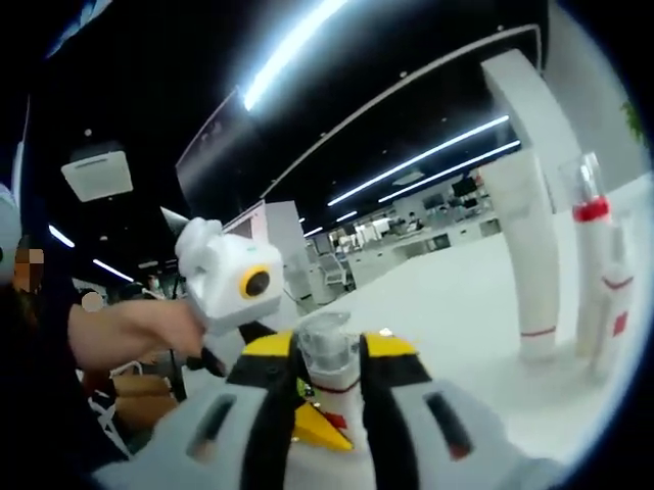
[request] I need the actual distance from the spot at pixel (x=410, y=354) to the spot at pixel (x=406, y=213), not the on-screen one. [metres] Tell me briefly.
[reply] Close to 5.16 metres.
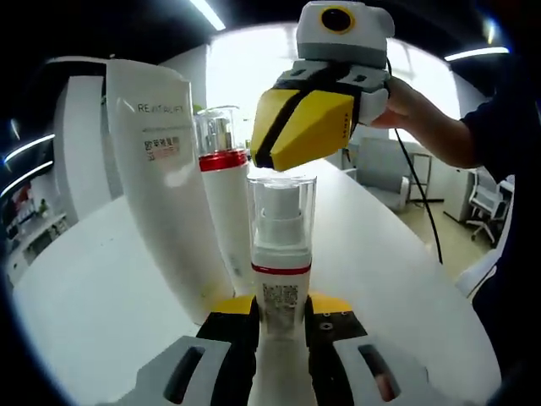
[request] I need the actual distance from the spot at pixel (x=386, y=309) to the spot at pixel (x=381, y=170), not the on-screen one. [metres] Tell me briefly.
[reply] Close to 1.70 metres.
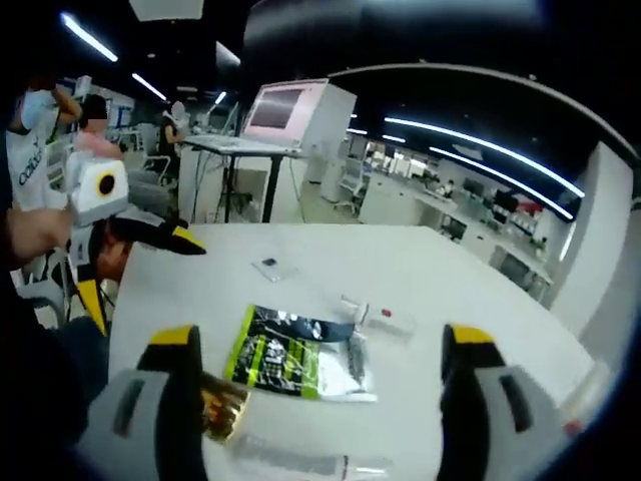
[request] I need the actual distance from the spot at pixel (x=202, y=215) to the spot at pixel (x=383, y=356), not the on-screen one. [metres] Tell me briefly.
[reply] Close to 1.85 metres.
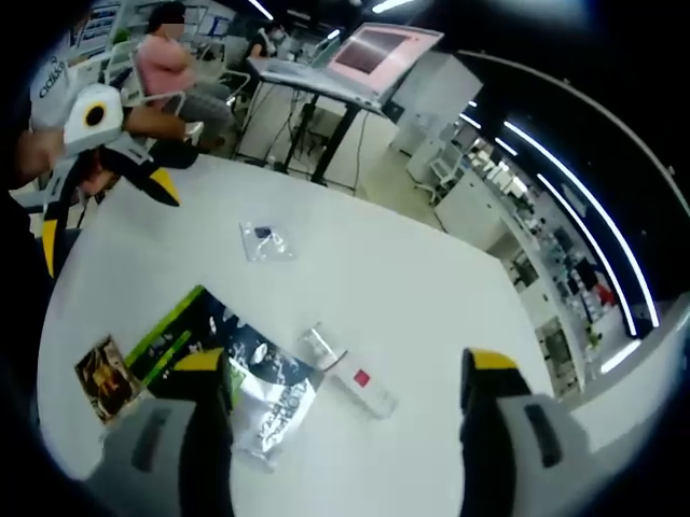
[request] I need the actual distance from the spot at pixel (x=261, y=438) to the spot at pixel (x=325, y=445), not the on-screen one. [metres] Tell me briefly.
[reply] Close to 0.06 metres.
